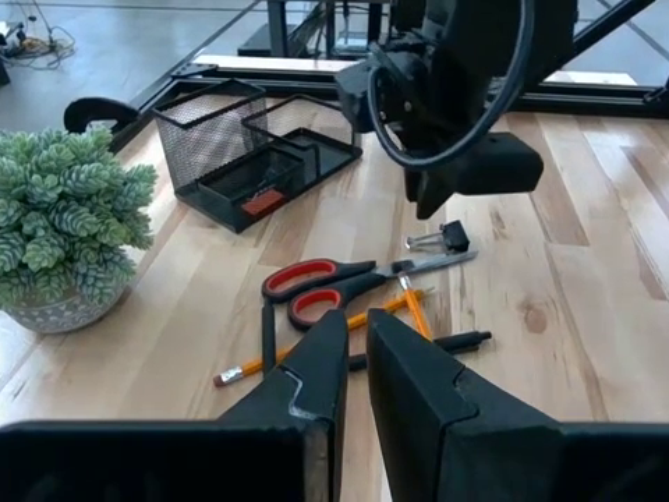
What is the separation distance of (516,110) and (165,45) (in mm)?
3589

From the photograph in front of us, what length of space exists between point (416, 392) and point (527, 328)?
31.5 centimetres

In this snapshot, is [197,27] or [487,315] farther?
[197,27]

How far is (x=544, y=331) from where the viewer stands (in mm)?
347

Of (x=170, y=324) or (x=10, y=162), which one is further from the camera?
(x=170, y=324)

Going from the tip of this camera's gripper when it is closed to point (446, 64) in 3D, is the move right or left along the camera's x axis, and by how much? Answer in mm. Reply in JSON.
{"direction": "right", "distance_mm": 64}

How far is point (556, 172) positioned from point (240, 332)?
0.406 meters

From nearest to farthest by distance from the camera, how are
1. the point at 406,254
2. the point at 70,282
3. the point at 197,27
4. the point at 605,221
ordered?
the point at 70,282 < the point at 406,254 < the point at 605,221 < the point at 197,27

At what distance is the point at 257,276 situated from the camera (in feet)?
1.281

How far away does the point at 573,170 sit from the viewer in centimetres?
52.9

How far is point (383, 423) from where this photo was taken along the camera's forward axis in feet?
0.283

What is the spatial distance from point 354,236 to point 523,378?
19.4 centimetres

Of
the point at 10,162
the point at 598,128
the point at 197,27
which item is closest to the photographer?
the point at 10,162

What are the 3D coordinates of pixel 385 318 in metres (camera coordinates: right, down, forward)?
(0.011, 0.015, 0.098)

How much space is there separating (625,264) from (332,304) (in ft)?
0.874

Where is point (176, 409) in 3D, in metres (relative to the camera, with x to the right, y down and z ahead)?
(-0.105, 0.104, 0.293)

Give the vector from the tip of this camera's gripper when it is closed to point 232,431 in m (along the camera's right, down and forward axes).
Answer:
(-0.015, -0.006, -0.075)

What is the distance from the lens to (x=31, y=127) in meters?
2.493

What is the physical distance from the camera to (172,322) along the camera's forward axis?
35.0cm

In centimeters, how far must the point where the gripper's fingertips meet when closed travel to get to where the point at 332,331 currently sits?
2.1

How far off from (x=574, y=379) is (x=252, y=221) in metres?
0.306

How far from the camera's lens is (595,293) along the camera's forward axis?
379 millimetres

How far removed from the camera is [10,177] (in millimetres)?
273

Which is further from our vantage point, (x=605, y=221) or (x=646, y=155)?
(x=646, y=155)

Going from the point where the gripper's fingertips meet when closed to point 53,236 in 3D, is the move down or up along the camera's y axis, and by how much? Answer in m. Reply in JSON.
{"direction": "up", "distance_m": 0.029}

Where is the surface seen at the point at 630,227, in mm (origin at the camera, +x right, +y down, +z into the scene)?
(290, -22, 446)

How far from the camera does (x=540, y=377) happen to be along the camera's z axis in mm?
315
